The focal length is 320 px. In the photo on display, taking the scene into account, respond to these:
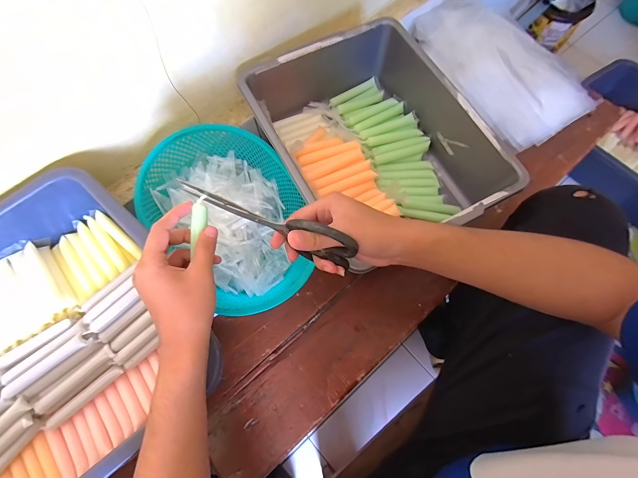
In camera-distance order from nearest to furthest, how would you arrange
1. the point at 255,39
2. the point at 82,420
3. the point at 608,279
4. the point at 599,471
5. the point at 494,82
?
the point at 599,471 < the point at 608,279 < the point at 82,420 < the point at 255,39 < the point at 494,82

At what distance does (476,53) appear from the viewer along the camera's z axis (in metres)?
0.69

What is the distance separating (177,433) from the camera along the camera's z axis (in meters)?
0.26

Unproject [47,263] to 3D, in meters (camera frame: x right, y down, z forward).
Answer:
(-0.388, 0.035, 0.447)

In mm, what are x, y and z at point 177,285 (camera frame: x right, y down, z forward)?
(-128, 42, 283)

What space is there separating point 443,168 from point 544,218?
0.684 ft

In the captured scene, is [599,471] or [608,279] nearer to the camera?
[599,471]

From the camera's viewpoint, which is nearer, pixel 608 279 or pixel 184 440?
pixel 184 440

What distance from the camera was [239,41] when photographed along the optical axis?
0.52 metres

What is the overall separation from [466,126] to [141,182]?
51.2 cm

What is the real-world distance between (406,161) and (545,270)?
1.095 ft

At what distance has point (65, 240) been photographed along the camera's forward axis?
1.566 feet

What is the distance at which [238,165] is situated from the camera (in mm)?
546

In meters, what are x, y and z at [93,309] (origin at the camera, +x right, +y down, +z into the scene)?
(-0.311, 0.098, 0.432)

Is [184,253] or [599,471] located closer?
[599,471]

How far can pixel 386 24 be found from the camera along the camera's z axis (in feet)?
1.87

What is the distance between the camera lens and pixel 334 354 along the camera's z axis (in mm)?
484

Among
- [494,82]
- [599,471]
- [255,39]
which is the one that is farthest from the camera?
[494,82]

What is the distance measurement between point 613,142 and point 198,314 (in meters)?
1.17

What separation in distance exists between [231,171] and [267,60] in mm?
195

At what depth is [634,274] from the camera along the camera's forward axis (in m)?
0.30

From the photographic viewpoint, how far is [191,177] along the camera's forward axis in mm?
527

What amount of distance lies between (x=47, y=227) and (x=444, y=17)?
0.87 metres
